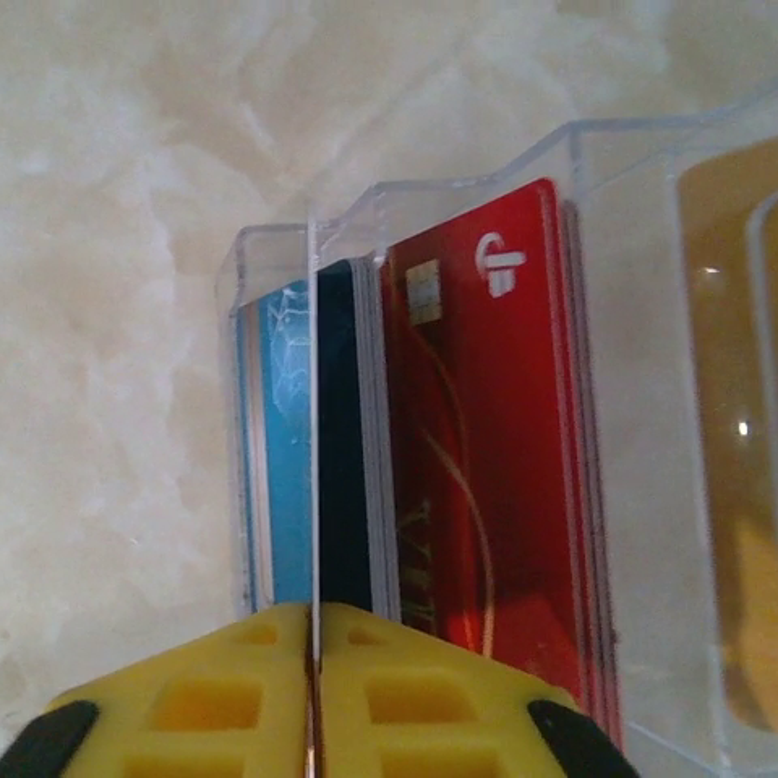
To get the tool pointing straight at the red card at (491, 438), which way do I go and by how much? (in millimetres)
right 28, then up 22
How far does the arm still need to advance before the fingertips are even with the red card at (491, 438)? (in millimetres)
20
